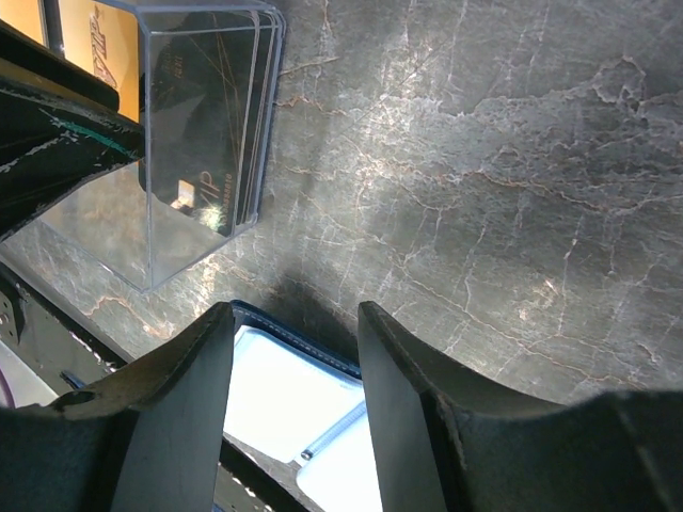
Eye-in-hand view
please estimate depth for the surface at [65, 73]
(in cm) 15.5 cm
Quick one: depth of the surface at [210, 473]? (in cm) 10.5 cm
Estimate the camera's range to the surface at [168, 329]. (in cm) 28.2 cm
